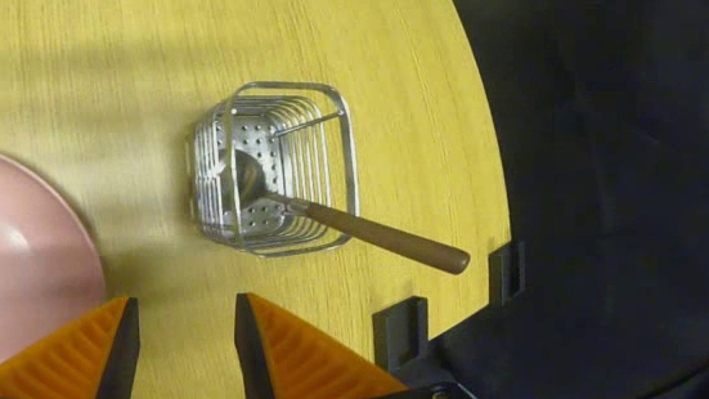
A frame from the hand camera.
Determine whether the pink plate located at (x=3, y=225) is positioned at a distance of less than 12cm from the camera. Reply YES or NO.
NO
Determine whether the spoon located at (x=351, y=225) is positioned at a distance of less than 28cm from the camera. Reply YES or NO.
YES
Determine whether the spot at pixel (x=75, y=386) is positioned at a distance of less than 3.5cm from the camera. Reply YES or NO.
NO
